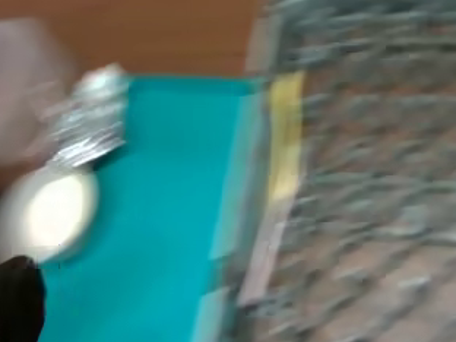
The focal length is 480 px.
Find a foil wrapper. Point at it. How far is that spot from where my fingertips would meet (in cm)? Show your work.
Where the fingertips would meet: pixel (263, 282), depth ≈ 9.5 cm
Foil wrapper: pixel (88, 123), depth ≈ 60.0 cm
Ahead = object depth − fingertip depth = 60.0 − 9.5 = 50.5 cm
Right of the fingertips ≈ -22.3 cm
Down from the fingertips ≈ -1.6 cm
Total distance = √(ahead² + right² + down²) = √(50.5² + (-22.3)² + (-1.6)²) = 55.2 cm
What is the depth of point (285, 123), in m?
0.508
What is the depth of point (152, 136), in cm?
61.6
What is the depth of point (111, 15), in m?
0.757
